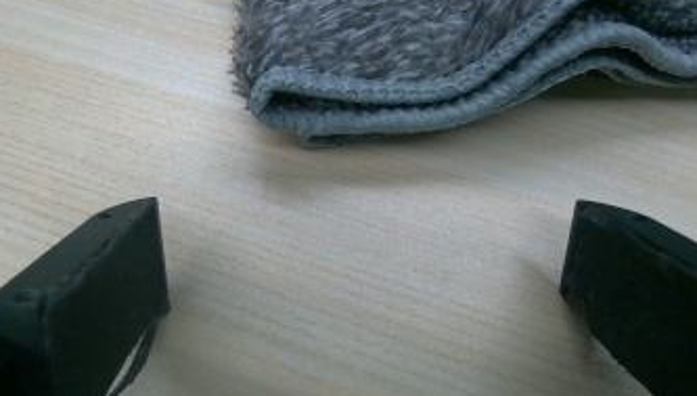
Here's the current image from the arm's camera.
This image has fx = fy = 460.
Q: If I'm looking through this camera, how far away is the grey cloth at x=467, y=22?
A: 11 cm
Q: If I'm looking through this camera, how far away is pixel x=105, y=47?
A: 13 cm
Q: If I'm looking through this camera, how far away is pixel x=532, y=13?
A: 10 cm
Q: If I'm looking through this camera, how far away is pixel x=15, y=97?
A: 12 cm
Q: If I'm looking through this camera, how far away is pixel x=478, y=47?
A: 11 cm
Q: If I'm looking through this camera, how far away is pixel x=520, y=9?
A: 10 cm
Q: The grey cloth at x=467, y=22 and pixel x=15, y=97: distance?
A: 12 cm
